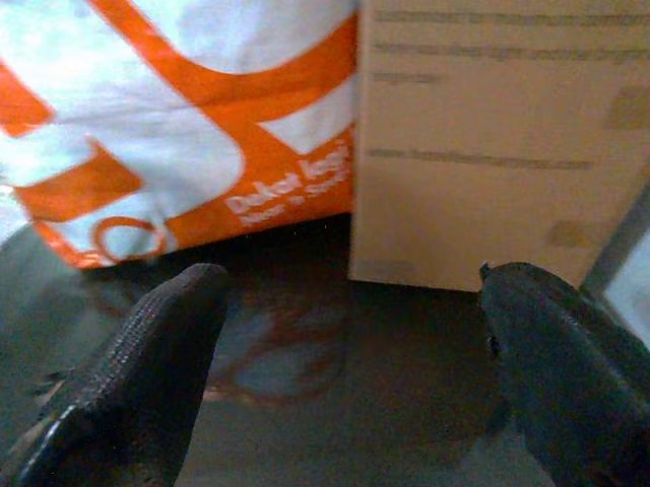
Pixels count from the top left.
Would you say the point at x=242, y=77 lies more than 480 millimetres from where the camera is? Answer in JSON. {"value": false}
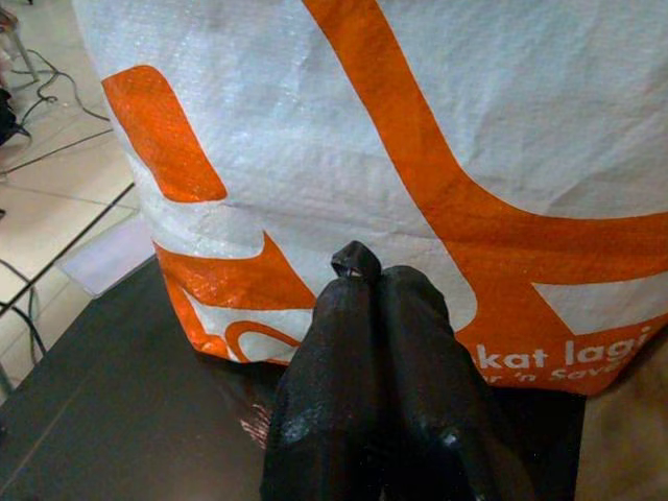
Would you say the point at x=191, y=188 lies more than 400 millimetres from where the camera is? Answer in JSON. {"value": false}
